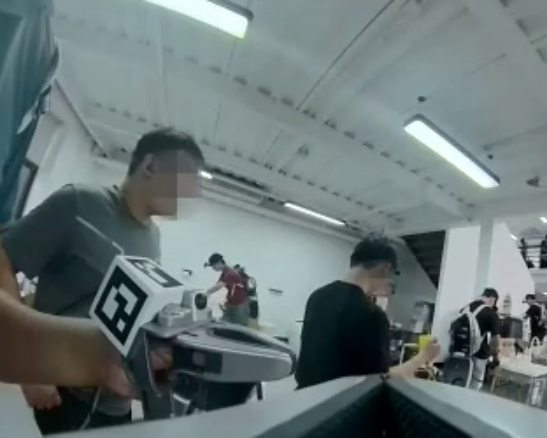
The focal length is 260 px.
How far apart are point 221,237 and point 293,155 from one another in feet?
7.79

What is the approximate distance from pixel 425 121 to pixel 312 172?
2.33 metres

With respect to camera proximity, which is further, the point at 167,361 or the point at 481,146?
the point at 481,146

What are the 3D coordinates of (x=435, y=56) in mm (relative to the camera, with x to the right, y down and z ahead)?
(931, -1104, 1389)

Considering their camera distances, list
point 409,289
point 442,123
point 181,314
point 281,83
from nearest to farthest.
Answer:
1. point 181,314
2. point 442,123
3. point 281,83
4. point 409,289

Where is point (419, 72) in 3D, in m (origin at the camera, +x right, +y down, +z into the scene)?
(0.916, -1.068, 1.567)

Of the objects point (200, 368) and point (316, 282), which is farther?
point (316, 282)

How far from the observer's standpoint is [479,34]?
3.540 ft

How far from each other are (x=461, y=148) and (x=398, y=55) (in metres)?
0.86

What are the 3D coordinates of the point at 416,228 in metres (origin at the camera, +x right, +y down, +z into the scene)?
(2.253, 0.120, 3.864)

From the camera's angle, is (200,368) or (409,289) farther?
(409,289)

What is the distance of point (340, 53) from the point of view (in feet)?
5.68

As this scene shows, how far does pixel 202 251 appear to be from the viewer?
17.049 feet

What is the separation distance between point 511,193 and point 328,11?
285.5 centimetres

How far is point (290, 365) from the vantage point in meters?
0.22

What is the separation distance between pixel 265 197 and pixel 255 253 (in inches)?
42.47

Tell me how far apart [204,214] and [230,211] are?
1.568ft

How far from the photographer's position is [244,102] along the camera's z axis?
250.4 centimetres

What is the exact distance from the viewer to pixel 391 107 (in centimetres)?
203.8

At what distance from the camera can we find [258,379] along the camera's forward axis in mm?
217

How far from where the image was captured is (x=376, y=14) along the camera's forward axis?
1333 mm

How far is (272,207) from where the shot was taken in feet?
16.73

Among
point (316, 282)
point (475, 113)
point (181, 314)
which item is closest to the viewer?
point (181, 314)
